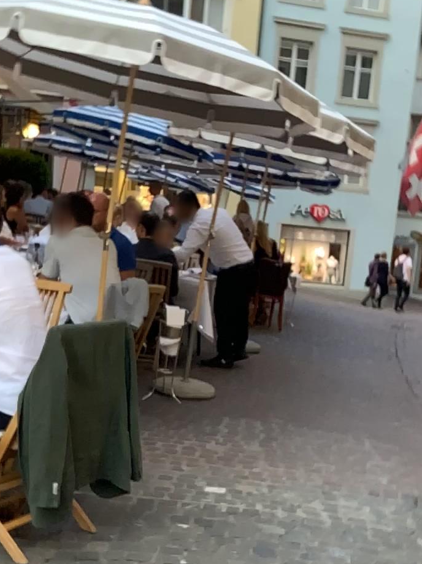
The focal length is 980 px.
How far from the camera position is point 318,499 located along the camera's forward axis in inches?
187

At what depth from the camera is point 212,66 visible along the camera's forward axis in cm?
453

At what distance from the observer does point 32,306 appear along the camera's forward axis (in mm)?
3932

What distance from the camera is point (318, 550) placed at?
13.2 ft

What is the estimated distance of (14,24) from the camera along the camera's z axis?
455cm

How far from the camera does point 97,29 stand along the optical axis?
442 cm

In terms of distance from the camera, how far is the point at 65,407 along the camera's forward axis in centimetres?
371

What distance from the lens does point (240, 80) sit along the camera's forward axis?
460 centimetres

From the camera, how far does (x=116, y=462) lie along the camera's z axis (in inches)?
159
